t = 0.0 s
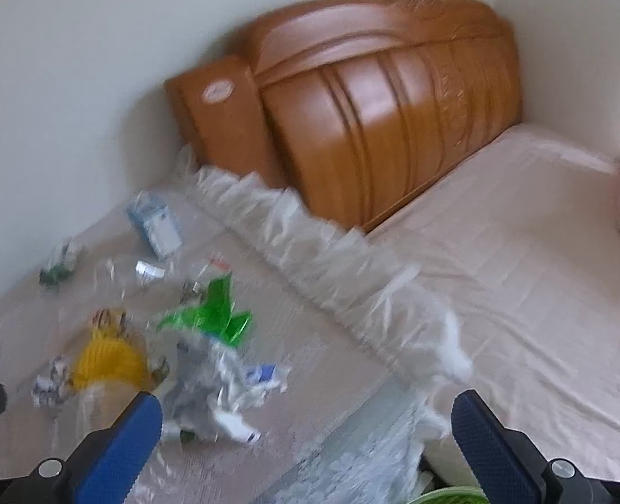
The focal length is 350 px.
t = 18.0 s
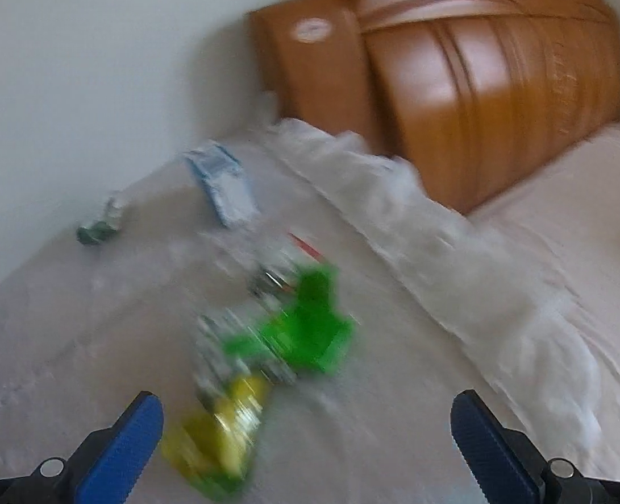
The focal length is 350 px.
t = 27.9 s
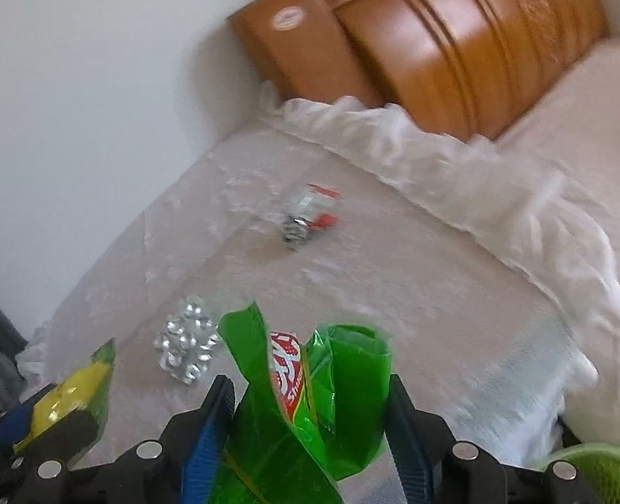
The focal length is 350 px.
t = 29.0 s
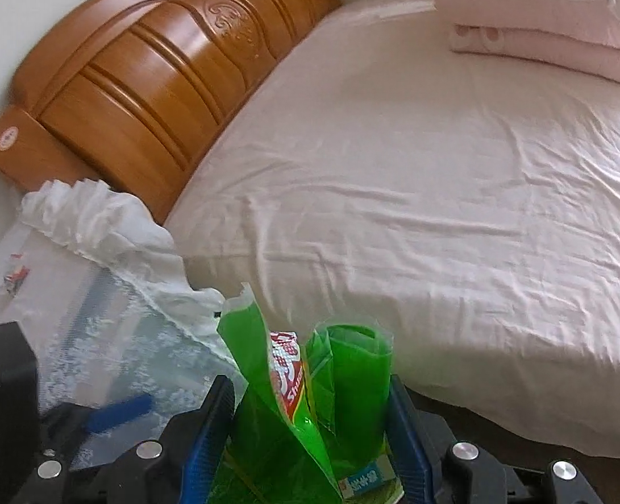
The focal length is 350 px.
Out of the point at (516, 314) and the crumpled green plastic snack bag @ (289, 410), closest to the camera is the crumpled green plastic snack bag @ (289, 410).
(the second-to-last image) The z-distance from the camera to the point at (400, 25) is 20.7 inches.
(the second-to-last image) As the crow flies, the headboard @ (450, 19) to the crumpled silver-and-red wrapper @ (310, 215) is 22.4 inches.
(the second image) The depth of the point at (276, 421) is 8.8 inches.
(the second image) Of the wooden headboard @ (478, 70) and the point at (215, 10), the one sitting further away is the wooden headboard @ (478, 70).
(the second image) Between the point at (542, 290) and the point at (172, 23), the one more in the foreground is the point at (542, 290).
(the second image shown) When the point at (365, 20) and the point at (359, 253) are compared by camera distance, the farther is the point at (365, 20).
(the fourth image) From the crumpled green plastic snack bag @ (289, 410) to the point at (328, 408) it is 0.6 inches.
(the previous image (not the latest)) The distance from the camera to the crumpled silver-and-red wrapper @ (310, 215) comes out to 12.6 inches.
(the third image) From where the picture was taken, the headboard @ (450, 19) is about 21.7 inches away.
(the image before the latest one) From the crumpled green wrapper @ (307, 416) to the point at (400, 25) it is 25.8 inches.
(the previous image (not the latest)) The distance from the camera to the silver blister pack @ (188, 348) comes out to 11.3 inches.
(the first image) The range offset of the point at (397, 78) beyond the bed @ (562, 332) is 7.4 inches.
